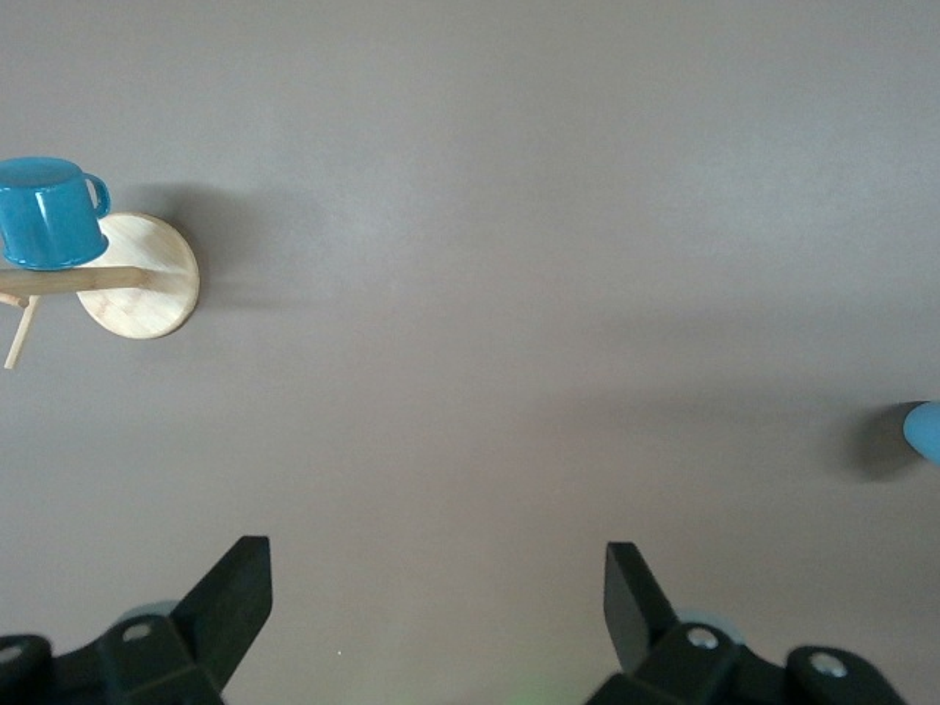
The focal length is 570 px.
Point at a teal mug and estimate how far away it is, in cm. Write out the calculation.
Location: (49, 212)
Opposite edges: (55, 157), (55, 269)
Size in the image = 269 - 157 = 112 px
Real size ≈ 9.0 cm
Distance = focal length × real size / size in the image = 570 × 9.0 / 112 = 45.8 cm
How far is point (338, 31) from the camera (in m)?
0.549
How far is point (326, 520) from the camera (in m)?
0.640
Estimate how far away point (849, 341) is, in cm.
58.6
